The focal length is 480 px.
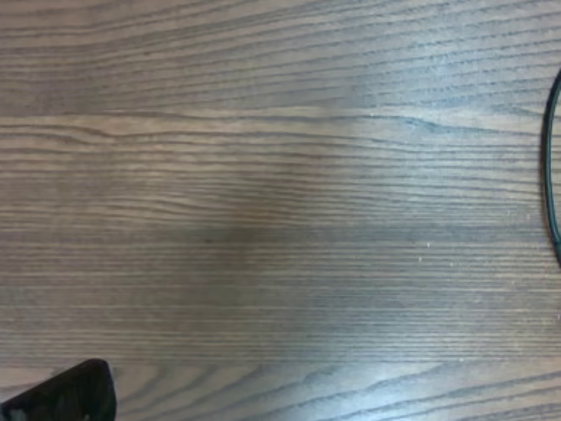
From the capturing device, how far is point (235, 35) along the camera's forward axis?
29.4cm

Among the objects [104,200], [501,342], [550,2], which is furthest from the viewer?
[104,200]

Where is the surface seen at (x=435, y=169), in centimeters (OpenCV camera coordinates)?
(9.6, -2.5, 28.4)

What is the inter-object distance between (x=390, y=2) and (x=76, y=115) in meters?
0.202

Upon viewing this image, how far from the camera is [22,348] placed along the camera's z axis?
0.339 meters

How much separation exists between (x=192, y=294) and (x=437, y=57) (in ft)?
0.696

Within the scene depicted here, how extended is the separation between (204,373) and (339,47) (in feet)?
0.737

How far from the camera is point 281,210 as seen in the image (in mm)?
302

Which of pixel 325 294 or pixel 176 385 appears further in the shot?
pixel 176 385

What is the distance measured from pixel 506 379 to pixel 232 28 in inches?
11.07

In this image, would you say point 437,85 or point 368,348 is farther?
point 368,348

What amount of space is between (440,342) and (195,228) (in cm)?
17.3

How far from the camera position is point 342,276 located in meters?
0.301

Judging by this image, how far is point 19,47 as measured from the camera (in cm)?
31.5

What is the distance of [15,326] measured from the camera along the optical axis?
33.8cm

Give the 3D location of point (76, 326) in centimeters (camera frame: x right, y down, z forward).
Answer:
(-13.0, 7.6, 33.1)

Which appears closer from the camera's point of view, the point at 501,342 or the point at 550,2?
the point at 550,2

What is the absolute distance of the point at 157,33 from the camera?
301 millimetres

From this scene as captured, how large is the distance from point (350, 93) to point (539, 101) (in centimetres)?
11.5

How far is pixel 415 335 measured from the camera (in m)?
0.298

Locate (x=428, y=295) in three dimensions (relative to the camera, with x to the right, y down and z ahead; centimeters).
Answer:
(9.5, 5.4, 29.4)

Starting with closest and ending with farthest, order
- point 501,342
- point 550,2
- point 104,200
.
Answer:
point 550,2 < point 501,342 < point 104,200

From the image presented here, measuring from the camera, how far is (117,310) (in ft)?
1.069
